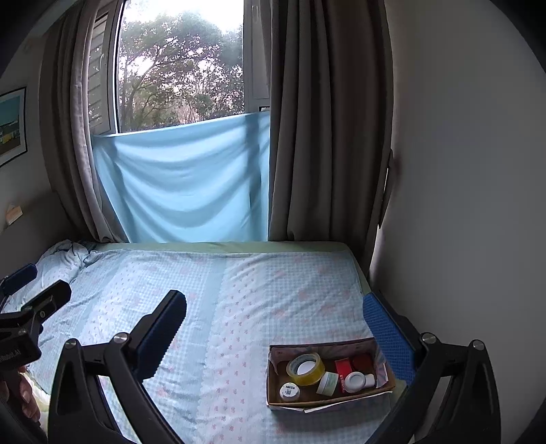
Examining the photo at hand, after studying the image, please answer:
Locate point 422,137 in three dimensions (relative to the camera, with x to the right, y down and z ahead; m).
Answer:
(0.516, -0.332, 0.535)

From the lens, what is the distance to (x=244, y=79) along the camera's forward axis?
0.77 m

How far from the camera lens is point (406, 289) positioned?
71.0 centimetres

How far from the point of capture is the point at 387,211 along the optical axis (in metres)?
0.89

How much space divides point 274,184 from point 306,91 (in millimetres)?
434

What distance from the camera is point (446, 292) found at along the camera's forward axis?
1.524 ft

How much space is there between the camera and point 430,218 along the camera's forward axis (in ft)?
1.85

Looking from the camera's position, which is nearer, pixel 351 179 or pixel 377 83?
pixel 377 83

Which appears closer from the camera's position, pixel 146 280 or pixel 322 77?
pixel 322 77

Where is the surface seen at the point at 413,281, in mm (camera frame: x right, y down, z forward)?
(542, 191, 670)

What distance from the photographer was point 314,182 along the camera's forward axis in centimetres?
91.7

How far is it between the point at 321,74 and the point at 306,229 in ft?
2.35

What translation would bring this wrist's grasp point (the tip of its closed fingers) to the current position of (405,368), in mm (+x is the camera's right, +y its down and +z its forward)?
(55, 21, -67)

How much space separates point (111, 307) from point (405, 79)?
147.5 cm

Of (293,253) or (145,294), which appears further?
(293,253)

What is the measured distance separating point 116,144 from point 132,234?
2.074ft

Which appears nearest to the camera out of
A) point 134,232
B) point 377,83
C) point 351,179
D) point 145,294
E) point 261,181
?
point 377,83

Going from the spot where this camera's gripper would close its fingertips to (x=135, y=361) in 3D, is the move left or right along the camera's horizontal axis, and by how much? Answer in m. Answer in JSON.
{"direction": "left", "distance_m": 0.055}

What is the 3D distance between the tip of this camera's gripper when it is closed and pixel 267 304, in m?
0.61

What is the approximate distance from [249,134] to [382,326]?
3.382 ft

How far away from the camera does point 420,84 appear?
17.51 inches

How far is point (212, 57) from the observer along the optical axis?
0.72m

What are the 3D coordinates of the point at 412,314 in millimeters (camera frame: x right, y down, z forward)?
(540, 318, 639)

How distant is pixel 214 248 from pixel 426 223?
2.957 ft

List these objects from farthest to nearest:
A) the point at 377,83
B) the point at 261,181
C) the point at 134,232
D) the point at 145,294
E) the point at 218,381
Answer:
1. the point at 134,232
2. the point at 261,181
3. the point at 145,294
4. the point at 377,83
5. the point at 218,381

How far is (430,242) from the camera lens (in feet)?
1.87

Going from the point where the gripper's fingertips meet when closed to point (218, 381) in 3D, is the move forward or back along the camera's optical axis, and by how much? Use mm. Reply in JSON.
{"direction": "forward", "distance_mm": 333}
